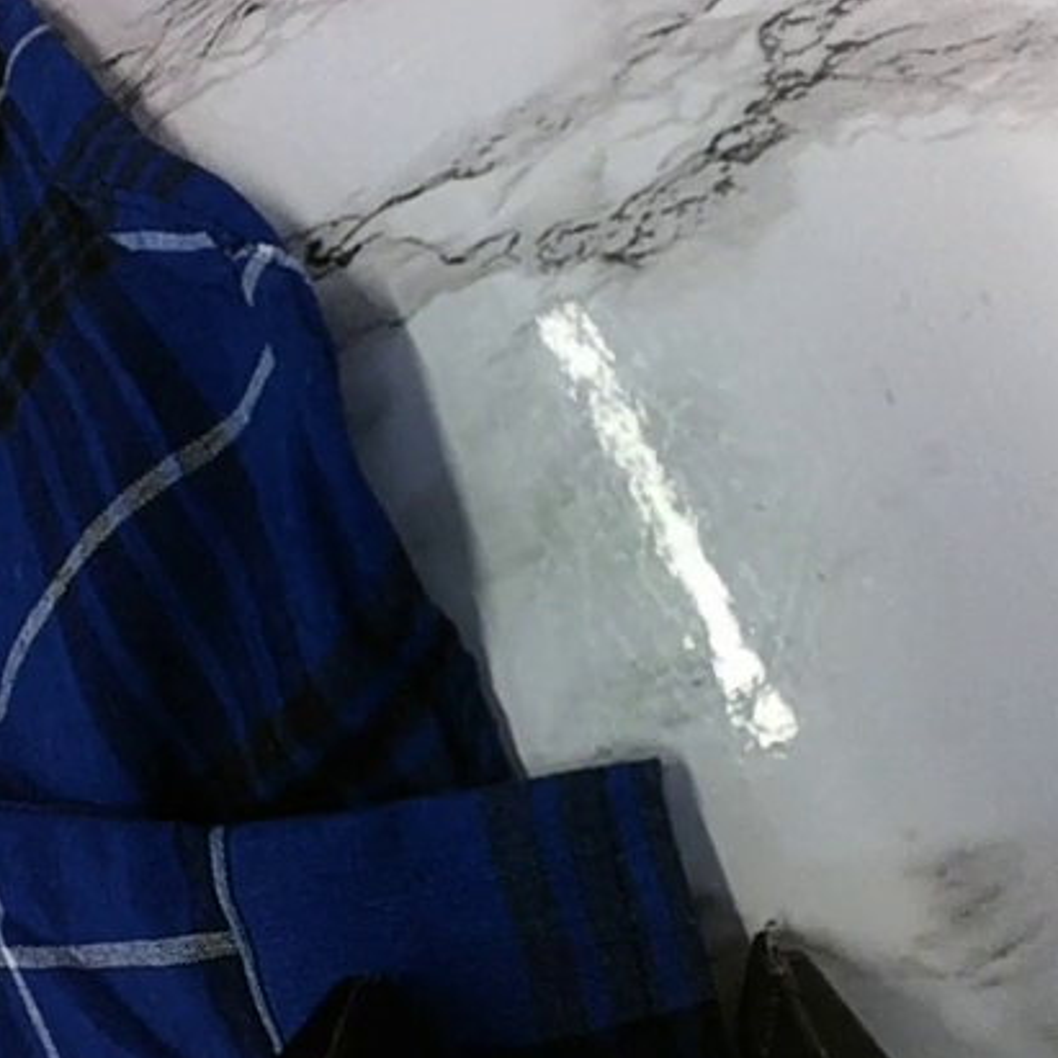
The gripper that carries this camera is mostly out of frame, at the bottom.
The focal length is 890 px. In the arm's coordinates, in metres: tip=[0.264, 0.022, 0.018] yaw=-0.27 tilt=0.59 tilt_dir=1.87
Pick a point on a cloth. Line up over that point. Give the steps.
Cloth: at (129, 760)
Spot straight below the gripper: (562, 1016)
Gap right in the picture ≈ -0.056 m
Gap up in the picture ≈ 0.027 m
Picture right, in the arm's axes = (cos(yaw), sin(yaw)) = (cos(-0.27), sin(-0.27)) = (0.964, -0.267)
Picture up, in the arm's axes = (-sin(yaw), cos(yaw)) = (0.267, 0.964)
Move = gap right · picture right + gap up · picture up = -0.056 · (0.964, -0.267) + 0.027 · (0.267, 0.964) = (-0.047, 0.041) m
Target = tip + move = (0.264, 0.022) + (-0.047, 0.041) = (0.217, 0.063) m
Length of the move = √((-0.047)² + 0.041²) = 0.062 m
Lined up already (within 0.02 m)? 0.062 ≥ 0.02, so no
